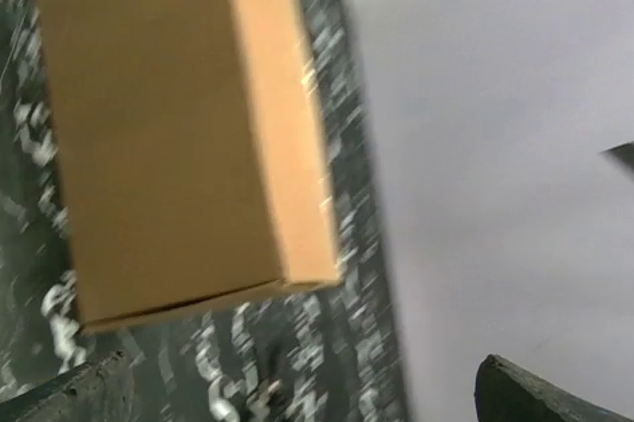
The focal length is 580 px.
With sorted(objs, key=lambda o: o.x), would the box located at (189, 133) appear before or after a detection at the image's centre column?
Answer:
Before
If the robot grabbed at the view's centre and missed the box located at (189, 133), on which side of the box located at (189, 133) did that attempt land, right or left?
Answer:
Right
